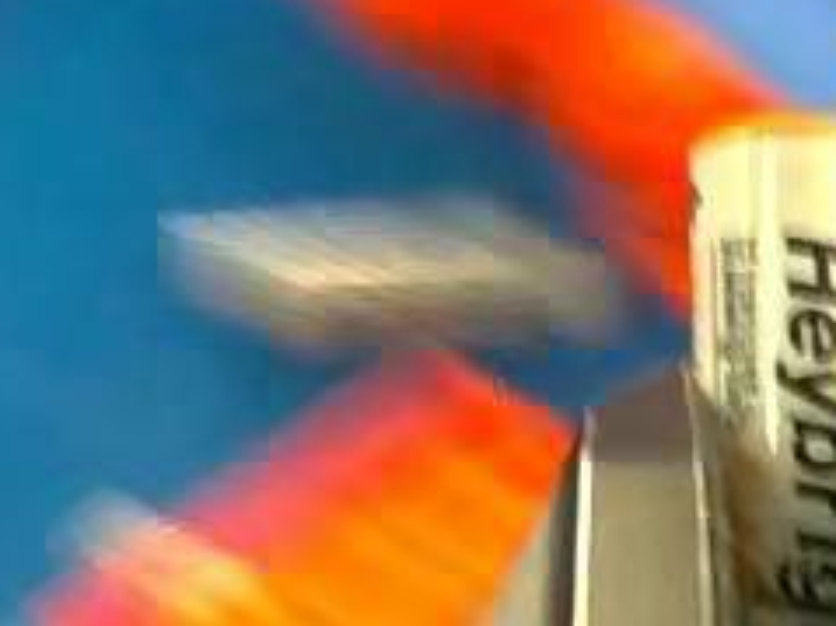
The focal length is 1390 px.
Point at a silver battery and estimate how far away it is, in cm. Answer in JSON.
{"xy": [337, 274], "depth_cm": 19.0}
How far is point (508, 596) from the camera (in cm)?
7.1
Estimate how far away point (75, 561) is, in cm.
16.8
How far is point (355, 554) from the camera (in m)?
0.161
